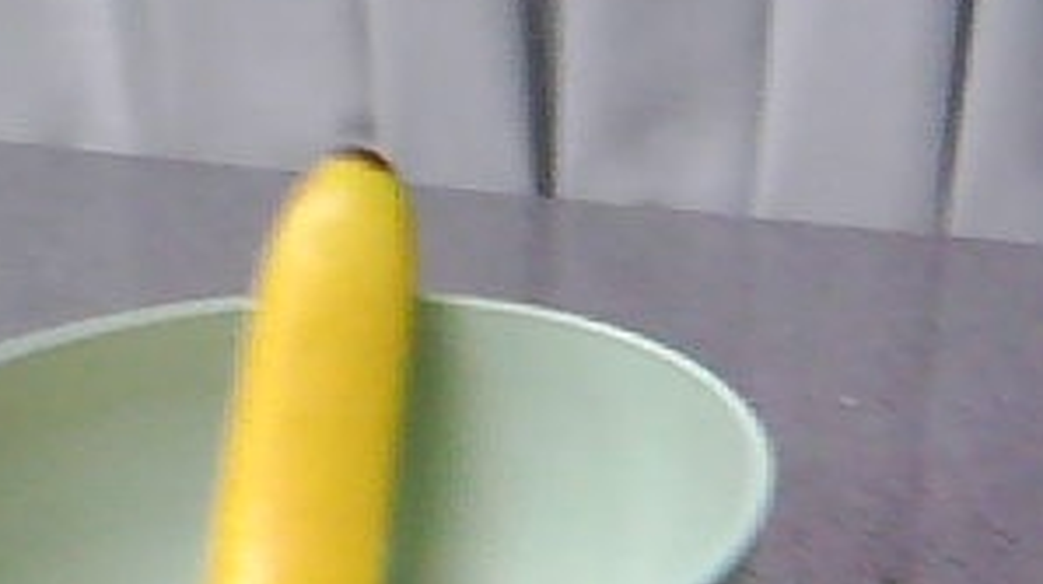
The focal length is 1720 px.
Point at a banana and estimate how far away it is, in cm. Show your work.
Location: (316, 421)
Edge pixels: (229, 429), (396, 447)
Size in pixels = √((396 - 229)² + (447 - 429)²) = 168 px
Physical size ≈ 3.8 cm
Distance from the camera = focal length × physical size / size in pixels = 1720 × 3.8 / 168 = 38.9 cm
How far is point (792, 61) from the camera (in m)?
0.791
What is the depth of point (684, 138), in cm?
82.7
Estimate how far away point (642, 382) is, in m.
0.412
